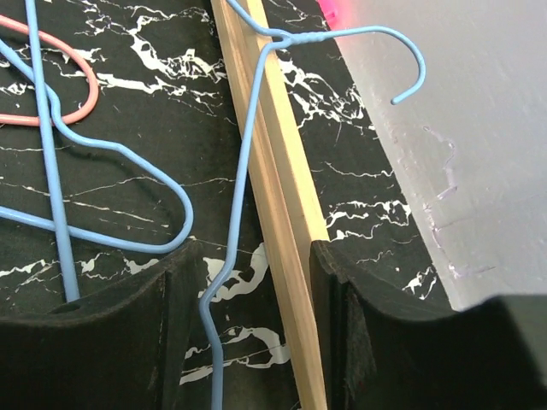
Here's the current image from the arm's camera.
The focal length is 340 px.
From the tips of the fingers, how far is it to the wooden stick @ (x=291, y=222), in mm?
Around 29 mm to the wooden stick @ (x=291, y=222).

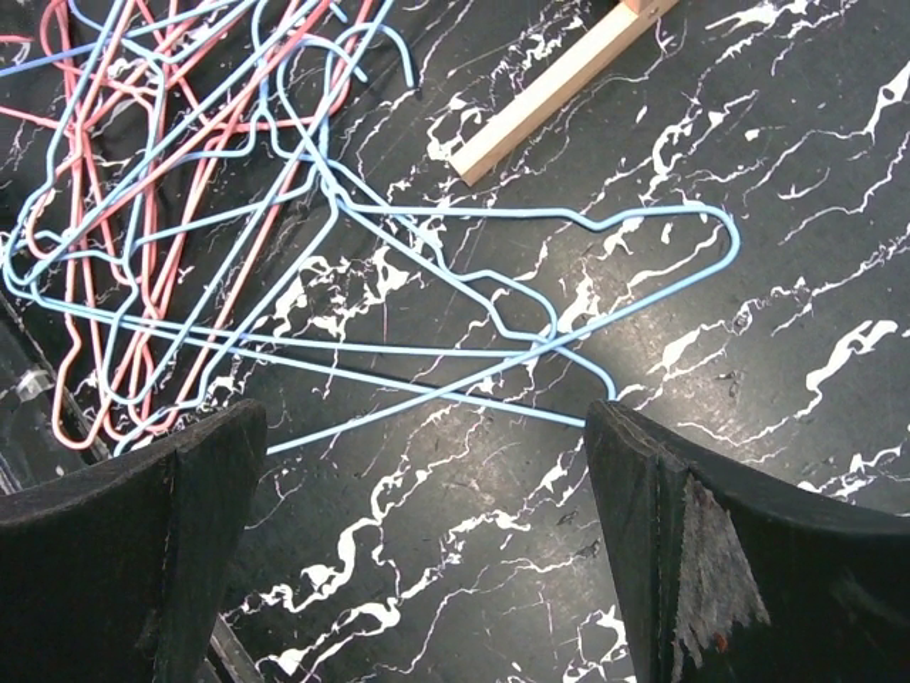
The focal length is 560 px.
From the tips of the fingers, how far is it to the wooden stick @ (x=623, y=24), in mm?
Around 255 mm to the wooden stick @ (x=623, y=24).

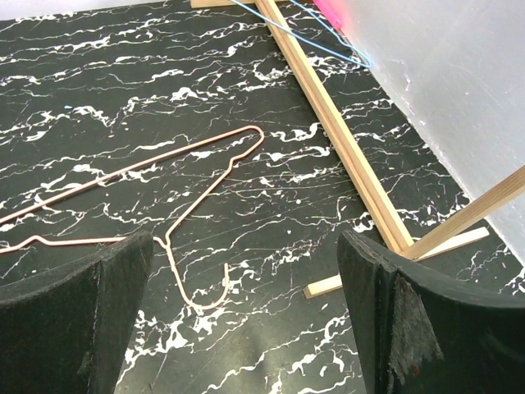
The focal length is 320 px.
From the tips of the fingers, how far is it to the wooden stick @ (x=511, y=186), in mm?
Around 221 mm to the wooden stick @ (x=511, y=186).

